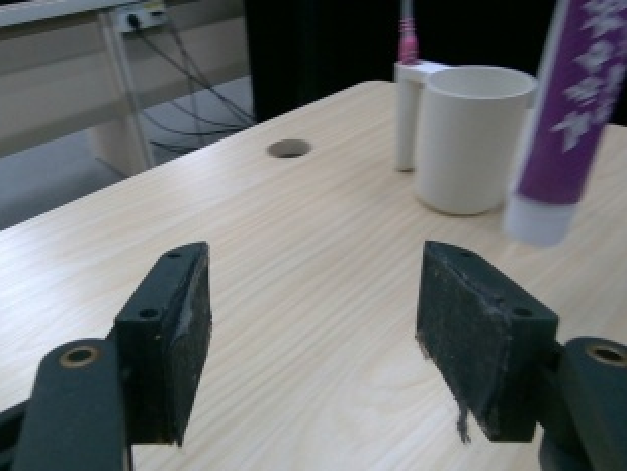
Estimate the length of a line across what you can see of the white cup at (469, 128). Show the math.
Actual size ≈ 11.9 cm
Edge pixels: (448, 212), (485, 67)
Apparent size = √((485 - 448)² + (212 - 67)²) = 150 px
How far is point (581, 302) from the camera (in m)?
0.269
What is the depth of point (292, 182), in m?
0.420
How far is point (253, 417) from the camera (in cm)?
22.3
